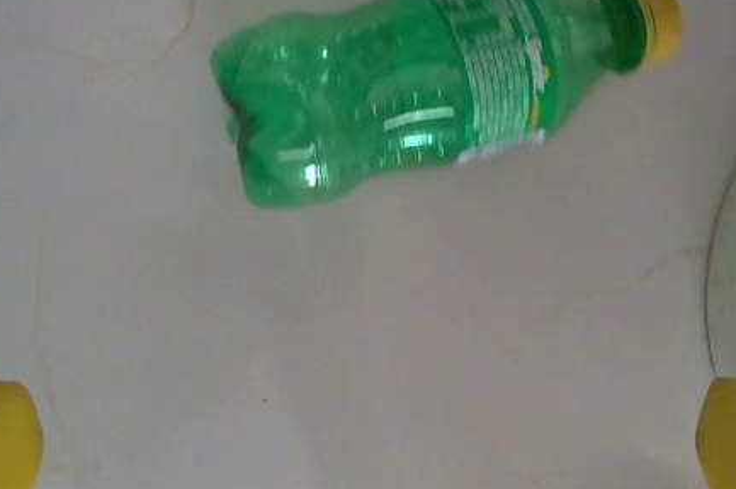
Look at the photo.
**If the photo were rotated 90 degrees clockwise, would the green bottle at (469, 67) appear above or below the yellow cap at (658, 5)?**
above

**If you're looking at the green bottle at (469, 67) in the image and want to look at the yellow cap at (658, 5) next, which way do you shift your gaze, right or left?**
right

